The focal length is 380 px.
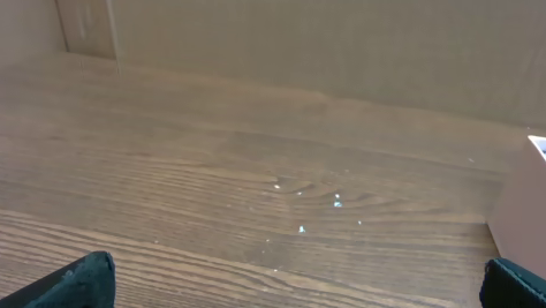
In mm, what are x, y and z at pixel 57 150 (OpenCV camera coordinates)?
(-234, -4, 424)

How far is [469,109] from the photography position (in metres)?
0.55

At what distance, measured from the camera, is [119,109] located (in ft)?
1.68

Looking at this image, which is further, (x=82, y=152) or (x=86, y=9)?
(x=86, y=9)

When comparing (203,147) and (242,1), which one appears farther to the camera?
(242,1)

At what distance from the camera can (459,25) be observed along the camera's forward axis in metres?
0.49

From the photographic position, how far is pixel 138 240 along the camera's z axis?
0.32 metres

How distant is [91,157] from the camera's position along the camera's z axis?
16.42 inches

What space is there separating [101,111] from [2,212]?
0.644ft

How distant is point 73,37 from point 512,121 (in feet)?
2.42

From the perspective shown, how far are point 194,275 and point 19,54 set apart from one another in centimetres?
53.5

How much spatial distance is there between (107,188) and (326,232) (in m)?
0.21

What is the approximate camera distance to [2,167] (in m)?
0.39

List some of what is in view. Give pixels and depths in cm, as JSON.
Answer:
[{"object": "brown cardboard wall", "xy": [334, 9], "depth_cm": 52.4}]

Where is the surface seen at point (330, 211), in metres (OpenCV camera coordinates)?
(0.056, 0.056, 0.362)

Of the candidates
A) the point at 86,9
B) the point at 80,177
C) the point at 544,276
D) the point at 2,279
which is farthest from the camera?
the point at 86,9

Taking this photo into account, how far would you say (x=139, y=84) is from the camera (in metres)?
0.58

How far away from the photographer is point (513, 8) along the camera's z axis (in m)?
0.47
